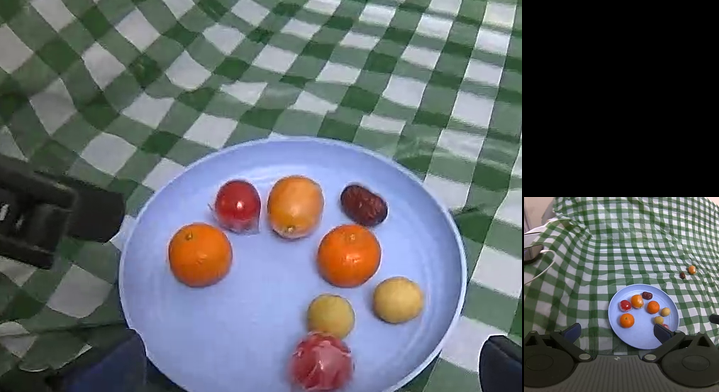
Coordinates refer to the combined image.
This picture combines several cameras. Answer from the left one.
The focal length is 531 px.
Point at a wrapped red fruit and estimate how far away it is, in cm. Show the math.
Location: (322, 363)
Edges: (292, 355), (351, 375)
Size in the image = √((351 − 292)² + (375 − 355)²) = 62 px
Actual size ≈ 3.1 cm
Distance = focal length × actual size / size in the image = 531 × 3.1 / 62 = 26.6 cm
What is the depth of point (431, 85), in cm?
45.4
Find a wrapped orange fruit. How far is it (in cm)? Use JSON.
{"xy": [295, 207], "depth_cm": 32.2}
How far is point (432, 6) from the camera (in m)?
0.549
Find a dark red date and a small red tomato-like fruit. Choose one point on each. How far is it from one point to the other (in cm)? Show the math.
Dark red date: at (362, 204), depth ≈ 33.8 cm
Small red tomato-like fruit: at (238, 204), depth ≈ 33.0 cm
Offset across the image ≈ 7.8 cm
Depth offset = 33.8 − 33.0 = 0.8 cm
Total distance = √(offset across the image² + depth offset²) = √(7.8² + 0.8²) = 7.8 cm
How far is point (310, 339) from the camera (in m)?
0.262
